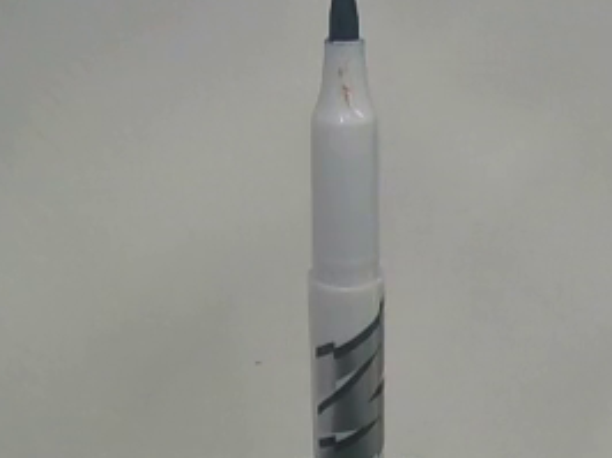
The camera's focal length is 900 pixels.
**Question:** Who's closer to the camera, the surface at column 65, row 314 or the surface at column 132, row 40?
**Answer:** Should be the surface at column 65, row 314.

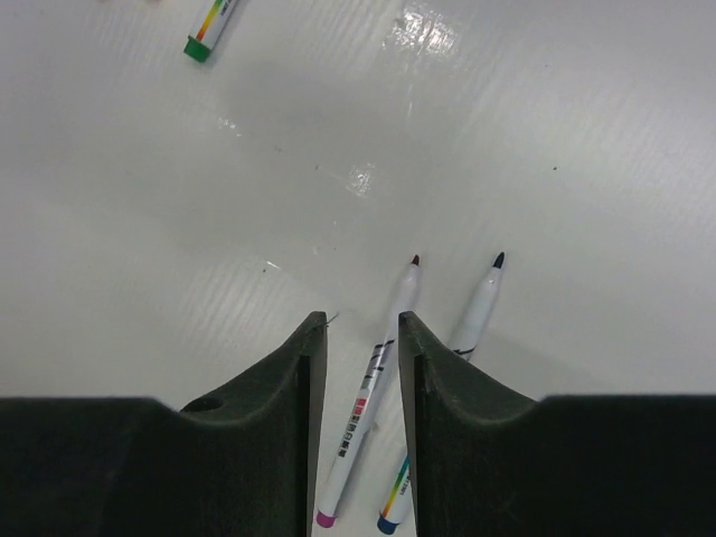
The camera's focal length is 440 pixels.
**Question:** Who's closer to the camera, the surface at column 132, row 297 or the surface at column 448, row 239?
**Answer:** Should be the surface at column 448, row 239.

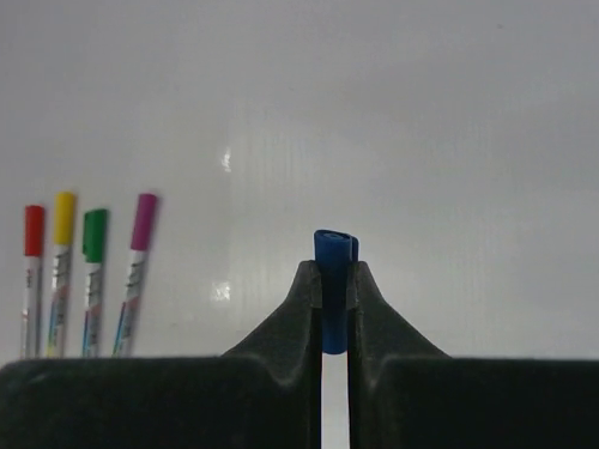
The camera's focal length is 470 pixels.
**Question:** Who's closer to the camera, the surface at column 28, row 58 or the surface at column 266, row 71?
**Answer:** Should be the surface at column 266, row 71.

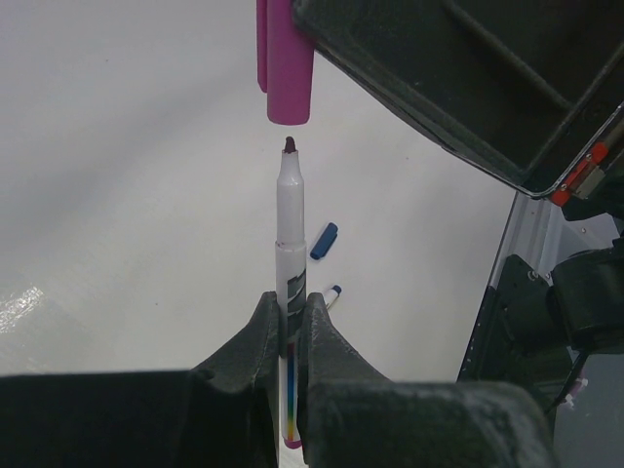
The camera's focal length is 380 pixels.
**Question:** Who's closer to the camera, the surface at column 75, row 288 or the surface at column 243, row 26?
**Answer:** Should be the surface at column 75, row 288.

